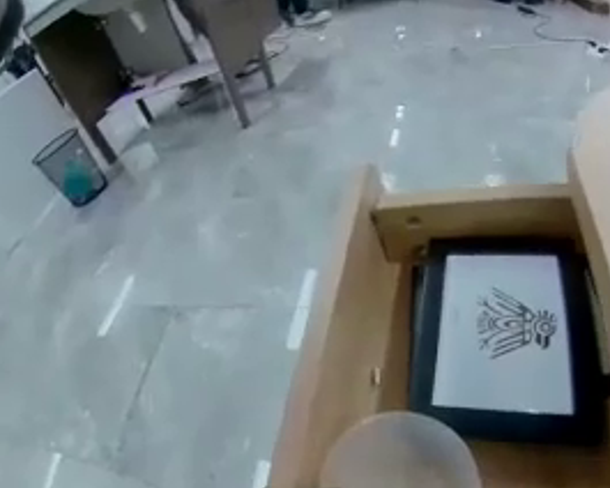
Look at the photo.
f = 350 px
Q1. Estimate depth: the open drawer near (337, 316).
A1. 187 mm

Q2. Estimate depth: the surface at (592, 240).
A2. 131 mm

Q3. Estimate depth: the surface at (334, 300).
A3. 190 mm

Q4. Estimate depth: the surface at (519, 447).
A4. 152 mm

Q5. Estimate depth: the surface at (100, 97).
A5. 1592 mm

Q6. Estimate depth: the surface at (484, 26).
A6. 1869 mm

